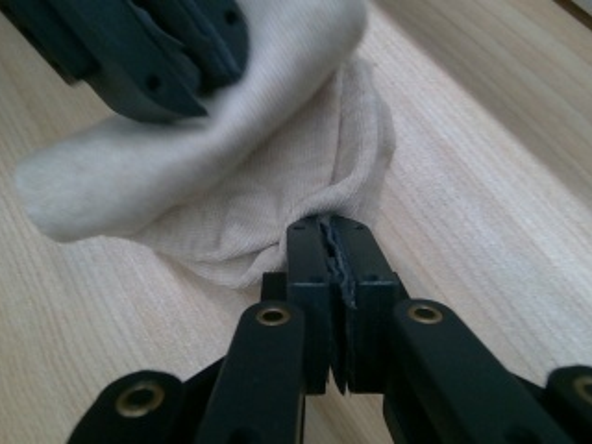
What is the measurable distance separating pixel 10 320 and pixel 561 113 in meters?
0.177

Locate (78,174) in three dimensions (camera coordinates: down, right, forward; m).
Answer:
(-0.010, -0.044, 0.081)

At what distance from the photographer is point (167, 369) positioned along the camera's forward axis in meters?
0.110

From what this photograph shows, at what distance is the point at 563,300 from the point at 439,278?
32 mm

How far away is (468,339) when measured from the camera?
0.053 meters

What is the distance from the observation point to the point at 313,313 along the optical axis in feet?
0.211

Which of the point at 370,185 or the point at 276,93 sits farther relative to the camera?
the point at 370,185

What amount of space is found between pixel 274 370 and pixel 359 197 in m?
0.059

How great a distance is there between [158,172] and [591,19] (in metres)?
0.143

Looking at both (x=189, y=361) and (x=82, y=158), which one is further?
(x=189, y=361)

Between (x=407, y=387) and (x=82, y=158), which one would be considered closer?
(x=407, y=387)

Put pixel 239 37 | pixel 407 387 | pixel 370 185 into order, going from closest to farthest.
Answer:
1. pixel 407 387
2. pixel 239 37
3. pixel 370 185

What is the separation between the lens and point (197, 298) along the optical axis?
11.5 cm

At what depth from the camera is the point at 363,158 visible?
0.099m

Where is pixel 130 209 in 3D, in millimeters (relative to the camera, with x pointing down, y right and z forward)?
(-3, -35, 84)

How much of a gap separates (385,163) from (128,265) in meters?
0.083

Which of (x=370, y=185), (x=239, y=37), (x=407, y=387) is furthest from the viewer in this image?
(x=370, y=185)

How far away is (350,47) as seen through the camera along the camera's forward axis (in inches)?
3.27

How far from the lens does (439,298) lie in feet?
0.363

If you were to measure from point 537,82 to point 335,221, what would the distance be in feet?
0.288

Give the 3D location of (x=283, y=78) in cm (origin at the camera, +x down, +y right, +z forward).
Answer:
(-2.9, -0.2, 8.1)

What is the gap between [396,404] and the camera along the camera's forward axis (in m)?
0.059

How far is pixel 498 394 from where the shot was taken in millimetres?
44
